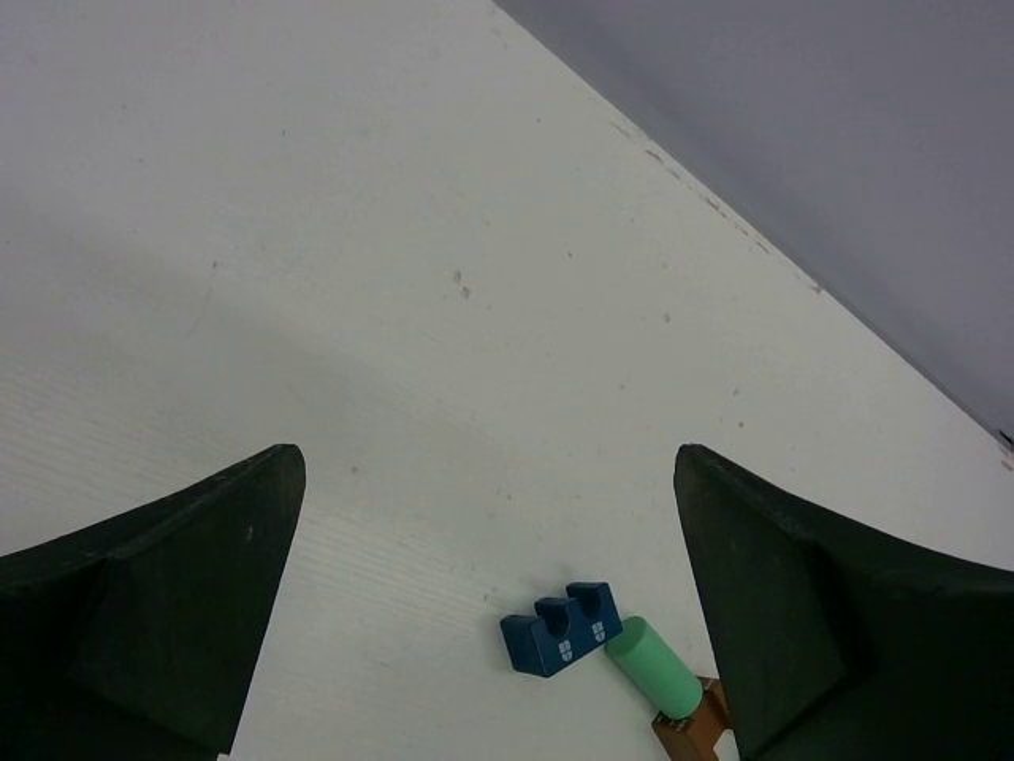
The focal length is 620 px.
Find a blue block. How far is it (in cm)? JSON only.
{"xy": [572, 625], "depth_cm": 32.8}
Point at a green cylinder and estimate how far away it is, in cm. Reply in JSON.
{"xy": [639, 650], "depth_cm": 35.3}
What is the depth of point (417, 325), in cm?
35.8
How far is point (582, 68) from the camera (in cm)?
51.0
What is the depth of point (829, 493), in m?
0.547
